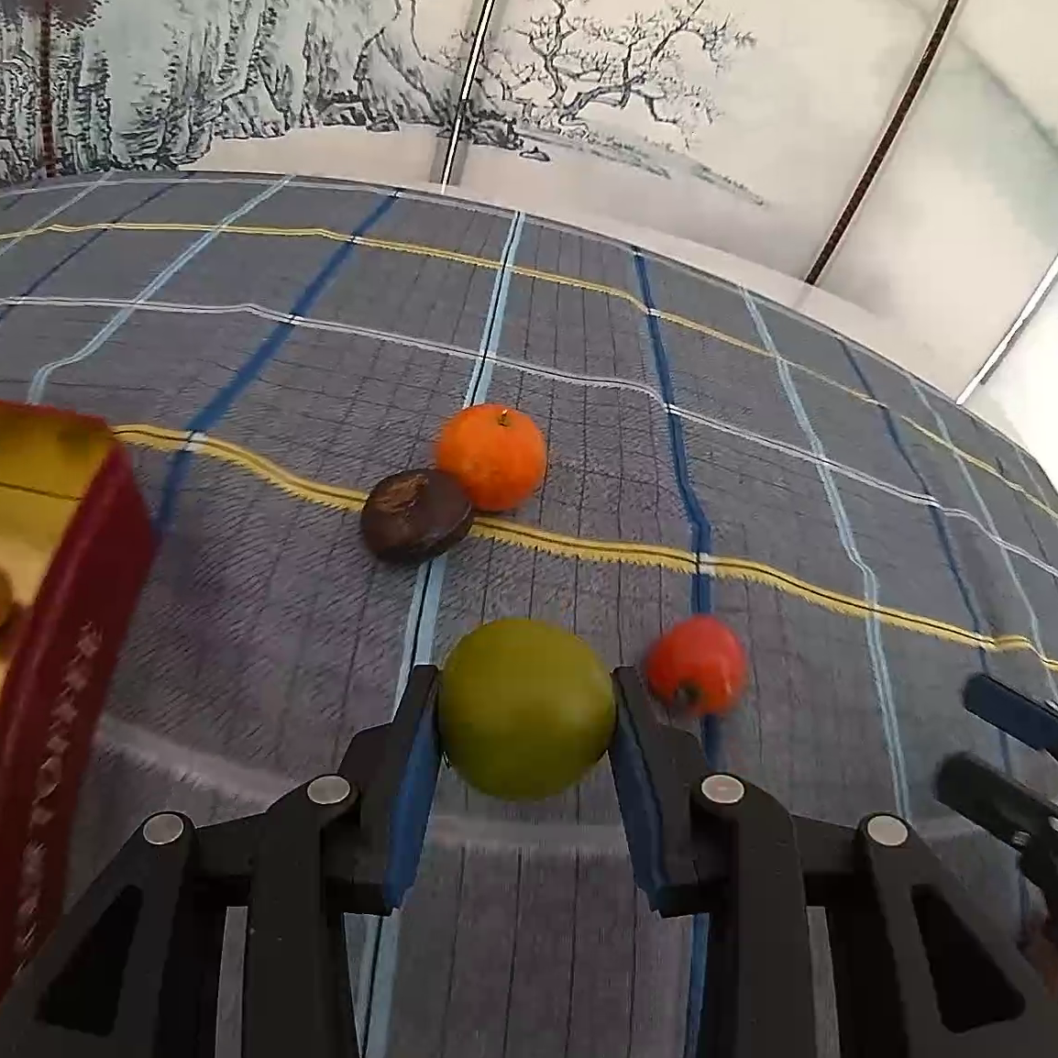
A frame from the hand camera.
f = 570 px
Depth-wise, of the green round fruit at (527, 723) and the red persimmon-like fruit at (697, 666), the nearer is the green round fruit.
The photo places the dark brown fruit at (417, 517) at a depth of 17.7 cm.
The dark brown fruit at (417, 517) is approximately 3.8 cm in width.
